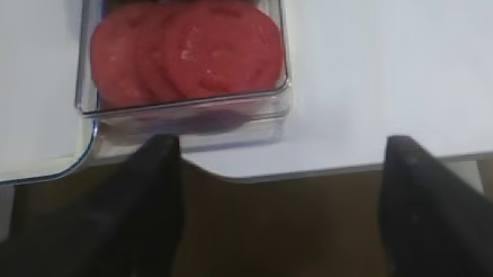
Input: Is the red tomato slice at <221, 45> at a distance of less than 5.4 inches from the tips of the gripper fingers?
Output: no
